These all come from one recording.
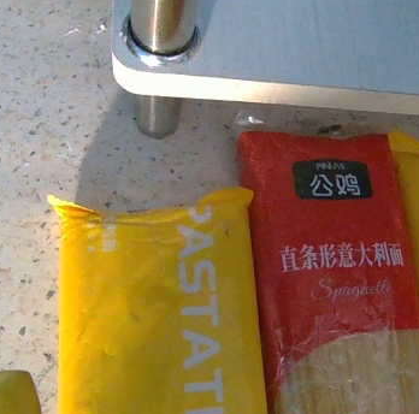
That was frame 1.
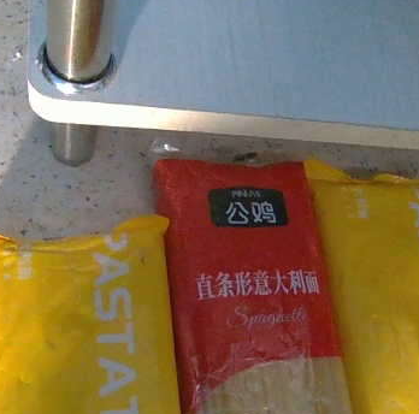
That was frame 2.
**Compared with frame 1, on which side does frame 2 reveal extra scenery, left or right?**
right

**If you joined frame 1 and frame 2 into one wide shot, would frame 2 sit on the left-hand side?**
no

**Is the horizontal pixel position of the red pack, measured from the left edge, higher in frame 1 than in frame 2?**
yes

